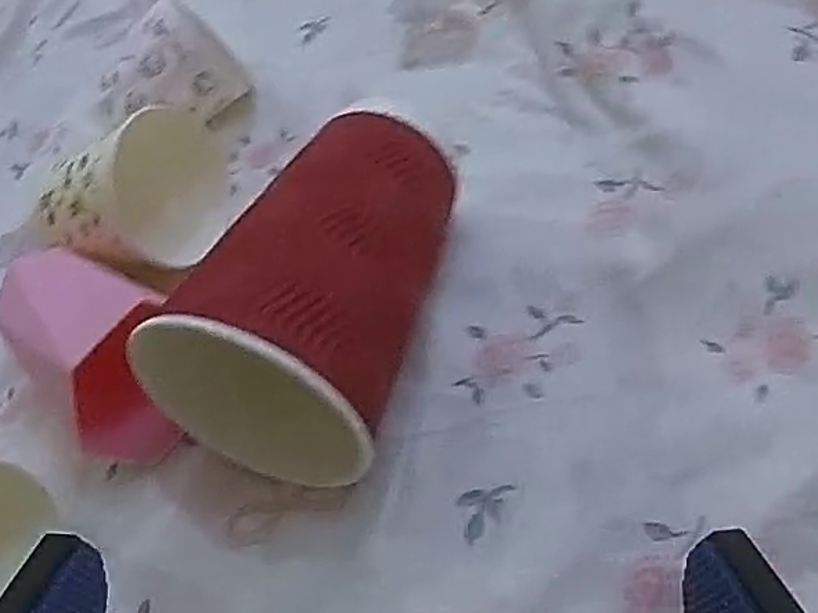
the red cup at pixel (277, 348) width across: 72 millimetres
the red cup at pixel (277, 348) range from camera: 239 millimetres
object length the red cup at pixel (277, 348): 132 millimetres
